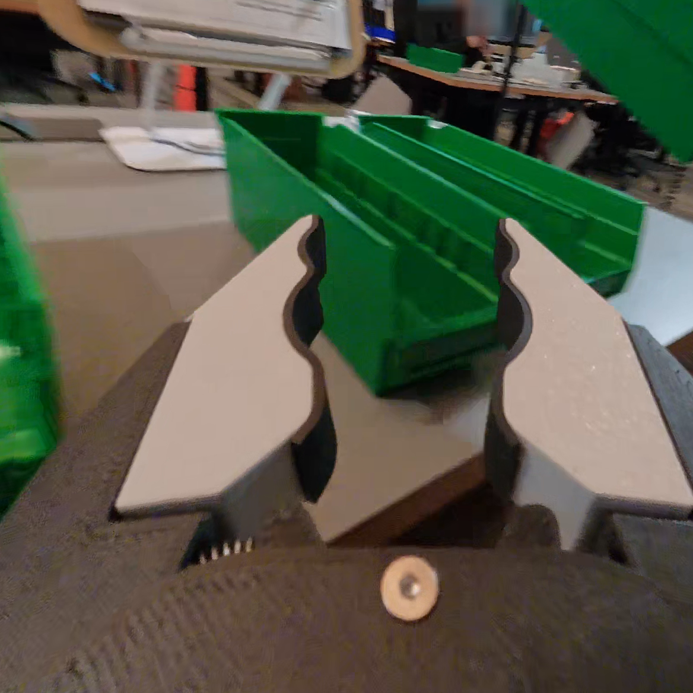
Could you estimate how far point (104, 495) is from the camera? Round it. Answer in a sentence. -> Its depth is about 7cm.
Could you estimate how far point (605, 373) is from the camera? Round it. Answer in a sentence. -> Its depth is about 8cm.
Could you estimate how far point (632, 30) is from the camera? Round it. Answer in a sentence. -> Its depth is about 26cm.
Could you estimate how far point (447, 291) is from the camera? Round it. Answer in a sentence. -> Its depth is about 33cm.
Could you estimate how far point (215, 277) is from the camera? Round it. Answer in a sentence. -> Its depth is about 38cm.
Could you estimate how far point (270, 24) is from the camera? Round it. Answer in a sentence. -> Its depth is about 50cm.
What is the depth value of point (541, 129)? Round it. Tell me briefly. -> About 324cm from the camera.
